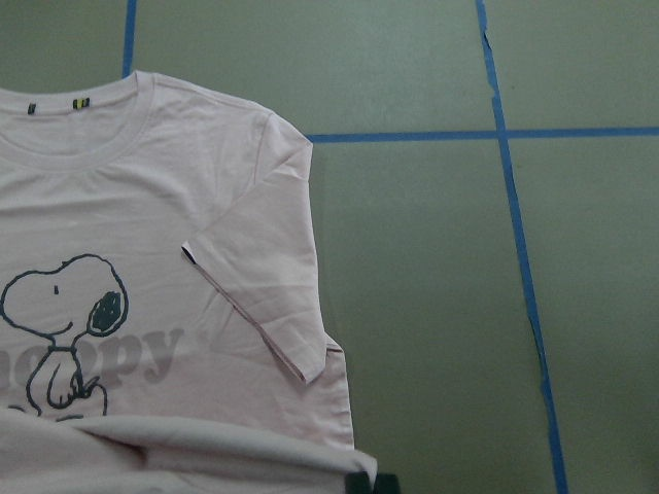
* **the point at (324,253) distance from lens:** 455 millimeters
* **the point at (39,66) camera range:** 502 millimeters
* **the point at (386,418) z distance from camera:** 413 millimeters
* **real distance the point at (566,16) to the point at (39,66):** 590 millimeters
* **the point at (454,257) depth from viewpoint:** 459 millimeters
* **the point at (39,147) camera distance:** 473 millimeters
